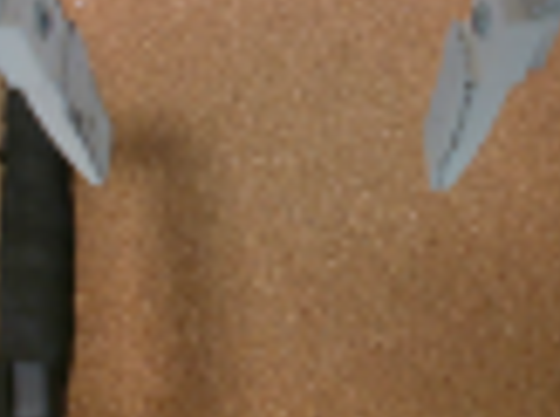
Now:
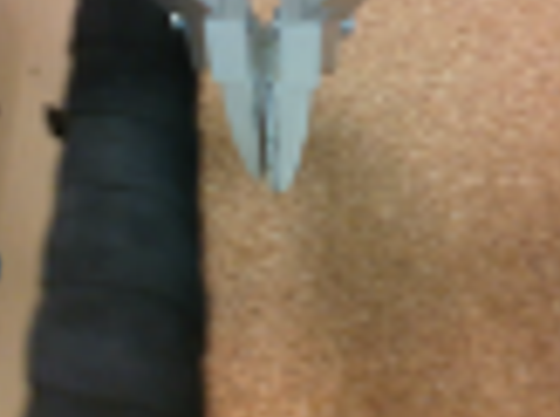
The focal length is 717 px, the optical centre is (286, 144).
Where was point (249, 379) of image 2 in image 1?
[121, 294]
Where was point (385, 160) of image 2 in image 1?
[207, 153]
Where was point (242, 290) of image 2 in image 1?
[115, 242]
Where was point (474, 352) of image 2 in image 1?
[255, 266]
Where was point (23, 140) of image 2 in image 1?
out of view
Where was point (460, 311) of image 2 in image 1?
[249, 243]
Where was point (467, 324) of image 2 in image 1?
[253, 251]
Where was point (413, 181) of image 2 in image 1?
[224, 166]
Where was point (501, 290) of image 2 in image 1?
[273, 229]
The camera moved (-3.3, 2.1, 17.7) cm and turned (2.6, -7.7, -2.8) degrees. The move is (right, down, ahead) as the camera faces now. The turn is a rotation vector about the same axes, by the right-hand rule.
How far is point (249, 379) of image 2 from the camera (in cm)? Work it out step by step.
Match in image 1: (121, 294)
Lens distortion: small
Corrected for the turn = (121, 294) rotated by (-2.6, 7.7, 2.8) degrees = (211, 319)
Parallax in y = 319 − 379 = -60 px
Pixels from centre = 319 − 144 = 175 px
Depth = (focal length × move down − pixels from centre × move ahead) ÷ parallax = (717 × 2.1 − 175 × 17.7) ÷ (-60) = (1505.7 − 3097.5) ÷ (-60) = -1591.8 ÷ (-60) = 26.5 cm
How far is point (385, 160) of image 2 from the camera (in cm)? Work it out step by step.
Match in image 1: (207, 153)
Lens distortion: small
Corrected for the turn = (207, 153) rotated by (-2.6, 7.7, 2.8) degrees = (302, 184)
Parallax in x = 302 − 385 = -83 px
Pixels from centre = 302 − 286 = 16 px
Depth = (focal length × move right − pixels from centre × move ahead) ÷ parallax = (717 × (-3.3) − 16 × 17.7) ÷ (-83) = (-2366.1 − 283.2) ÷ (-83) = -2649.3 ÷ (-83) = 31.9 cm
